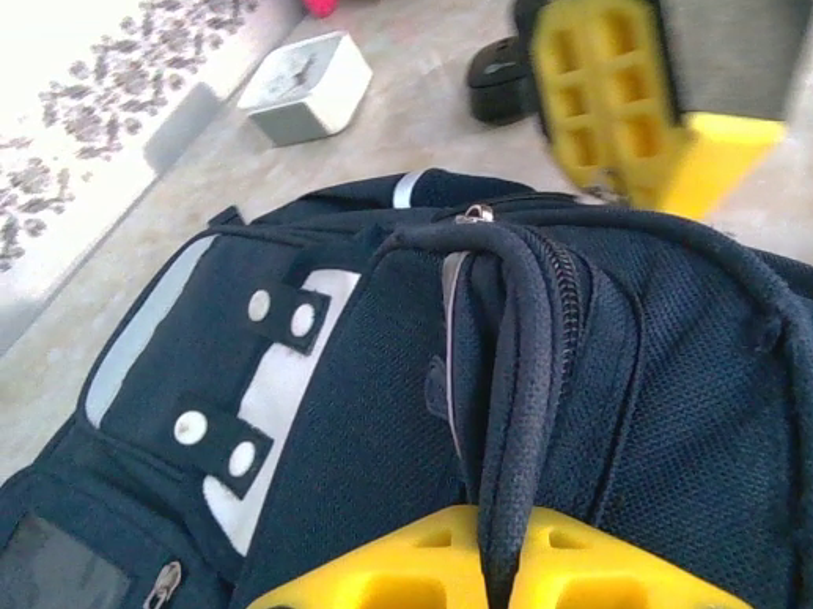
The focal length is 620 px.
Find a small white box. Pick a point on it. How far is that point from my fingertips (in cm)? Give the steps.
Where the fingertips would meet: at (498, 544), depth ~ 9.4 cm
Small white box: at (305, 92), depth ~ 47.9 cm
Forward = object depth - fingertip depth = 47.9 - 9.4 = 38.5 cm
Right of the fingertips ~ -14.6 cm
Down from the fingertips ~ -21.0 cm
Straight-line distance = sqrt(forward**2 + right**2 + down**2) = sqrt(38.5**2 + (-14.6)**2 + (-21.0)**2) = 46.2 cm
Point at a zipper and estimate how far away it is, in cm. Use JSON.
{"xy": [169, 576], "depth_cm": 23.3}
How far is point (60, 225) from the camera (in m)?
0.499
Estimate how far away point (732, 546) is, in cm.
8.8
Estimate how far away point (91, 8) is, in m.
0.494
